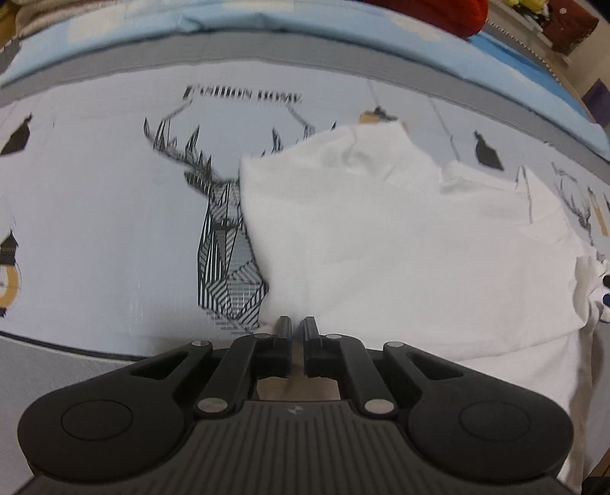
If I'm looking through this camera, how far away is the light blue sheet at (264, 19)?
Approximately 300 millimeters.

please estimate depth for the white garment at (400, 236)
Approximately 224 millimeters.

distance from camera to the surface at (176, 153)?
Approximately 222 millimeters.

depth of the surface at (277, 423)
Approximately 56 millimeters.

does the surface at (519, 377) exceed 430 millimeters in distance from the camera
No.

Which has the lower depth value, the surface at (180, 46) or the surface at (228, 268)?
The surface at (228, 268).

Can you measure the white garment at (400, 236) to the light blue sheet at (264, 19)?
Approximately 359 millimeters.

Distance, the surface at (228, 268) to the surface at (180, 46)?
Approximately 320 millimeters.

